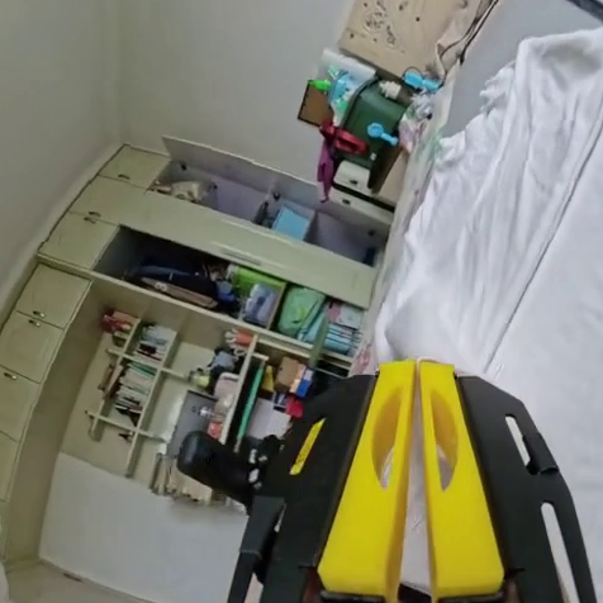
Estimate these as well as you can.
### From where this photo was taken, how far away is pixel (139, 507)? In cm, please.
About 252.2 cm from the camera.

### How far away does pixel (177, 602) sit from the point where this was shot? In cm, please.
Somewhere near 219.6 cm.

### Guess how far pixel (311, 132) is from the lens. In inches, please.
103.8 in or so.

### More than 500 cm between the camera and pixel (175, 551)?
nope

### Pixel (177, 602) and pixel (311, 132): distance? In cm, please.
Somewhere around 372.5 cm.

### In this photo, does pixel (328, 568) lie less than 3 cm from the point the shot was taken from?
nope

